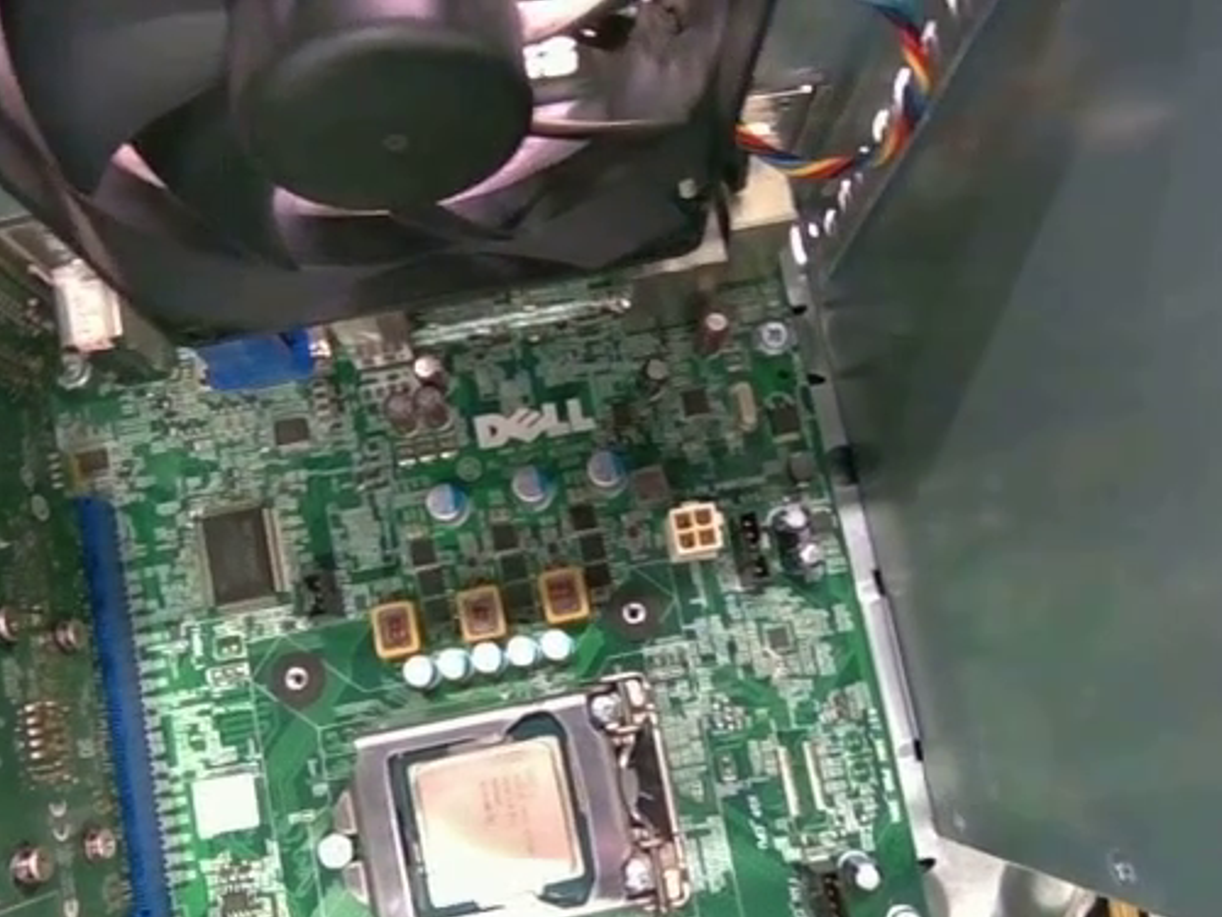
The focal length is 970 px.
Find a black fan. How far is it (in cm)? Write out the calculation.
Pixel: (265, 162)
Edge pixels: (20, 162), (731, 162)
Apparent size = 731 − 20 = 711 px
Real size ≈ 9.6 cm
Distance = focal length × real size / apparent size = 970 × 9.6 / 711 = 13.1 cm
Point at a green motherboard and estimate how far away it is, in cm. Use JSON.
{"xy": [499, 700], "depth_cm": 21.0}
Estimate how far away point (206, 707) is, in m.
0.211
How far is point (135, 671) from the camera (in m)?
0.210
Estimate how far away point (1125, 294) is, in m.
0.118
